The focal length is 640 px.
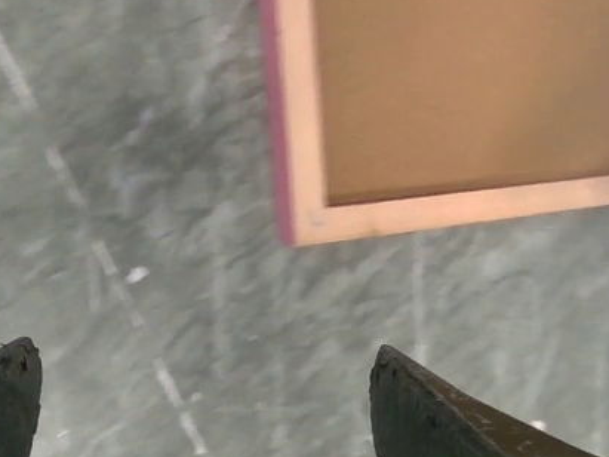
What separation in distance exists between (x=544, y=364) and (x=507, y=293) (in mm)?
51

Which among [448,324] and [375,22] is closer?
[375,22]

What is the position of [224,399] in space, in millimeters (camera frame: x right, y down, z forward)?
(-36, 77, 282)

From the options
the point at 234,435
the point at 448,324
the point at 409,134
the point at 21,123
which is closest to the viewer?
the point at 21,123

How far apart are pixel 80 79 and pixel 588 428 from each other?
338 mm

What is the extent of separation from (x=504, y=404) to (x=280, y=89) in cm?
20.8

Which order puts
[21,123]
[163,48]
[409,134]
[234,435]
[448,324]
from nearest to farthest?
[21,123] < [163,48] < [234,435] < [409,134] < [448,324]

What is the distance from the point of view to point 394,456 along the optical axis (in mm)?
125

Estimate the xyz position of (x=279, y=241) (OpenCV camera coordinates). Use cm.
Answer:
(-1.2, 0.6, 28.9)

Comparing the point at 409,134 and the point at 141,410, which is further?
the point at 409,134

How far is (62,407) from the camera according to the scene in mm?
250

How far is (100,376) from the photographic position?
10.09 inches

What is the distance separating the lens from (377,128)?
0.304m

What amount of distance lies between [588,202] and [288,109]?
175mm

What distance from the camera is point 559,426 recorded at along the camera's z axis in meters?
0.376

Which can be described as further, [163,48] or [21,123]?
[163,48]

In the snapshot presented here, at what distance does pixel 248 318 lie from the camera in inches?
11.23

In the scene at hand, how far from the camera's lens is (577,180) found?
1.177 ft

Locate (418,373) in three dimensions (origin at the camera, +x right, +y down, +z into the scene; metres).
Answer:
(0.021, 0.028, 0.123)

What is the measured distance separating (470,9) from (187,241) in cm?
18.0

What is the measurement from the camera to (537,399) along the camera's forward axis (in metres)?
0.367

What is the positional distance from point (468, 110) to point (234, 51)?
123 millimetres

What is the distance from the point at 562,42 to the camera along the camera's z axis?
0.357m
